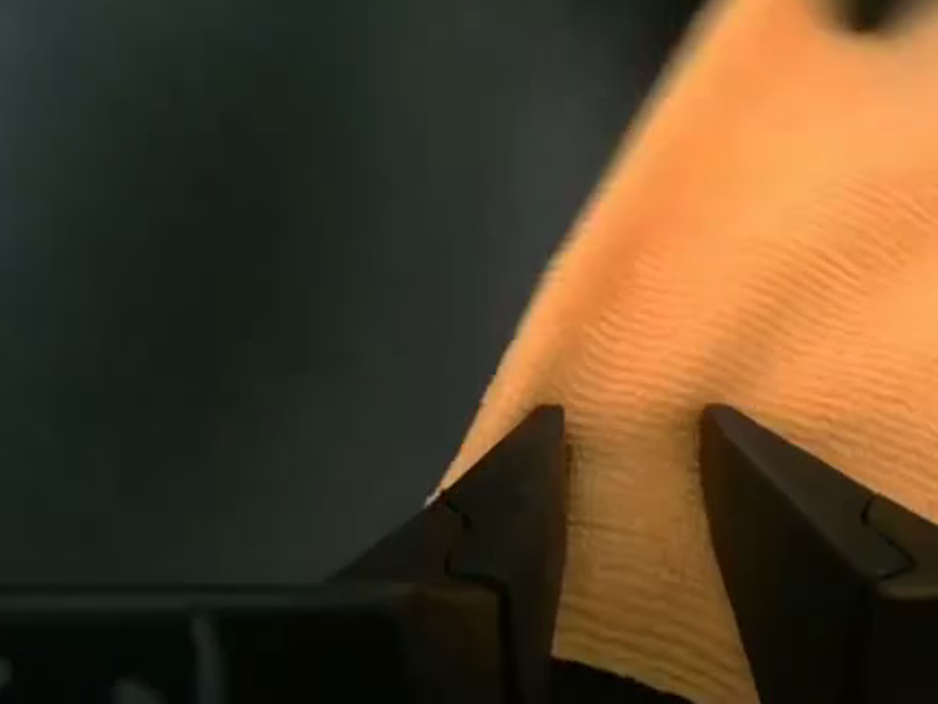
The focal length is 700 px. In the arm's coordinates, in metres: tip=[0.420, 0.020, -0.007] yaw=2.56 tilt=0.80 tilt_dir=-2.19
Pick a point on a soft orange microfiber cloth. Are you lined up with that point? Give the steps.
Soft orange microfiber cloth: at (908, 250)
Where the gripper would land if lowered vertically: (635, 441)
Gap right in the picture ~ 0.045 m
Gap up in the picture ~ 0.030 m
Picture right, in the arm's axes = (cos(yaw), sin(yaw)) = (cos(2.56), sin(2.56)) = (-0.836, 0.549)
Picture up, in the arm's axes = (-sin(yaw), cos(yaw)) = (-0.549, -0.836)
Move = gap right * picture right + gap up * picture up = 0.045 * (-0.836, 0.549) + 0.030 * (-0.549, -0.836) = (-0.054, 0.000) m
Target = tip + move = (0.420, 0.020) + (-0.054, 0.000) = (0.366, 0.020) m
Length of the move = sqrt((-0.054)**2 + 0.000**2) = 0.054 m
Lined up (within 0.02 m)? 0.054 >= 0.02, so no
